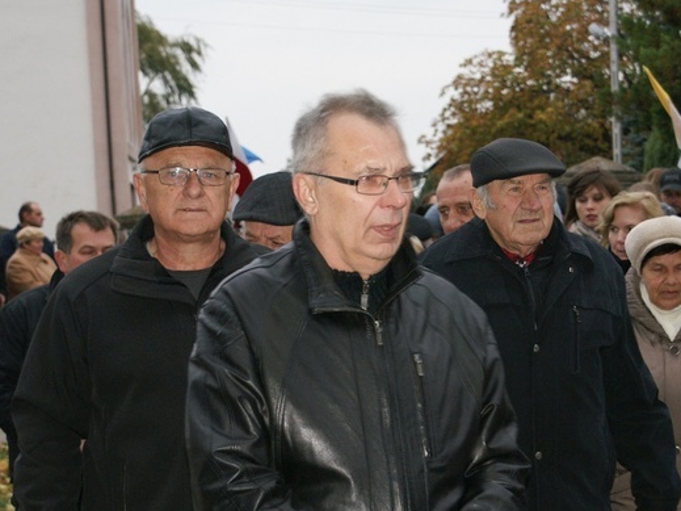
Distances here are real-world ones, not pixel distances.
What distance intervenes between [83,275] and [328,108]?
1.37 meters

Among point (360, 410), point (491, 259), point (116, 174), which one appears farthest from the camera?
point (116, 174)

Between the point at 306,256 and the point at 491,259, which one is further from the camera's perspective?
the point at 491,259

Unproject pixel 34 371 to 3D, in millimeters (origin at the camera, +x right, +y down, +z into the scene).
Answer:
(-953, 360, 4093)

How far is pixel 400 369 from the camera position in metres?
2.98

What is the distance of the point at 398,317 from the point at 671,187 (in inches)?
262

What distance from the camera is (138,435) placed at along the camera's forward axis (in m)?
3.94

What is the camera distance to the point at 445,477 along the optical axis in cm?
299

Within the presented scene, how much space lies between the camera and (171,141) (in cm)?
415

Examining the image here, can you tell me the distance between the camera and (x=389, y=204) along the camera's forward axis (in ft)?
10.1

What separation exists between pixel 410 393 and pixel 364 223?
42 cm

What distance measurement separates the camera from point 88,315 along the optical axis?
13.4ft

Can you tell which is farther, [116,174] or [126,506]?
[116,174]

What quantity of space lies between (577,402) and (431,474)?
5.41 ft

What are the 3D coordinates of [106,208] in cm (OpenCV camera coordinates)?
(-483, -98, 2716)

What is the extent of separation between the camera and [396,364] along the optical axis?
2.99 metres

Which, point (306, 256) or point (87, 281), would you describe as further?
point (87, 281)

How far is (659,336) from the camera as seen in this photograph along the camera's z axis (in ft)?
17.8

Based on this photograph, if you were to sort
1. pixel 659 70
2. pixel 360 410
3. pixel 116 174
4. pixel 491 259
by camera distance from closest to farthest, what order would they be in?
pixel 360 410, pixel 491 259, pixel 659 70, pixel 116 174

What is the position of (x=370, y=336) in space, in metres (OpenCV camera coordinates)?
(0.07, 0.19, 3.00)

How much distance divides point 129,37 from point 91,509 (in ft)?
91.3

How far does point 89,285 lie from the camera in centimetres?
411

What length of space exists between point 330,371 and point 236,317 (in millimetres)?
252
